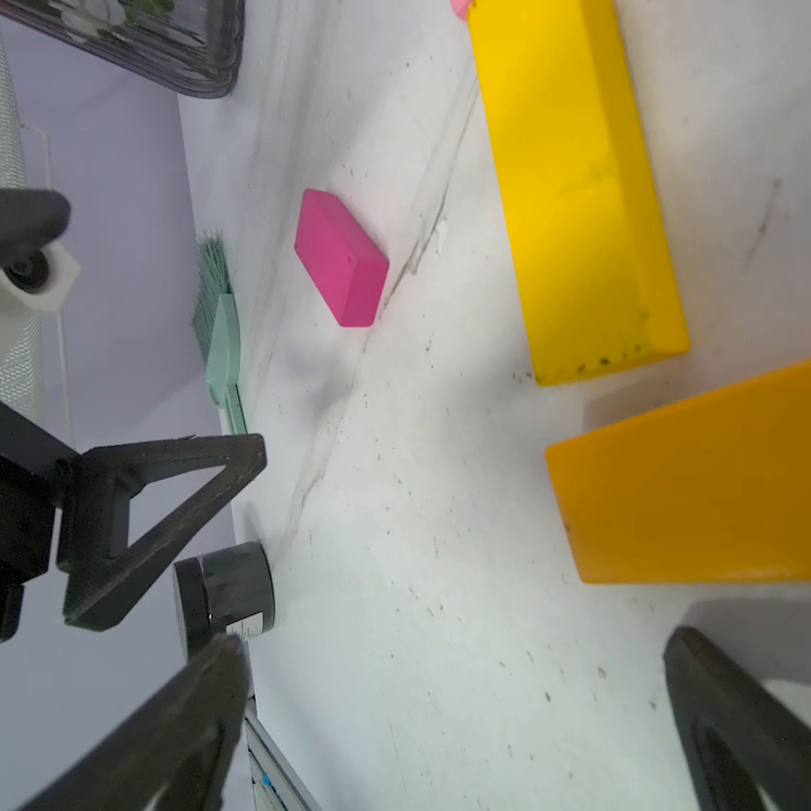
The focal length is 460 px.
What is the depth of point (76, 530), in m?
0.169
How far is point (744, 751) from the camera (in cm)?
7.2
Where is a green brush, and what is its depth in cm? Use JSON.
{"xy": [215, 325], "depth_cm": 39.8}
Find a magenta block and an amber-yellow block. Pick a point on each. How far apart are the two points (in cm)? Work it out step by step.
Magenta block: pixel (347, 265), depth: about 17.5 cm
Amber-yellow block: pixel (585, 229), depth: about 9.1 cm
Offset across the image: about 6.9 cm
Depth offset = 17.5 - 9.1 = 8.4 cm
Distance = sqrt(offset across the image^2 + depth offset^2) = sqrt(6.9^2 + 8.4^2) = 10.9 cm
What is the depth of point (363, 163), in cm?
18.8
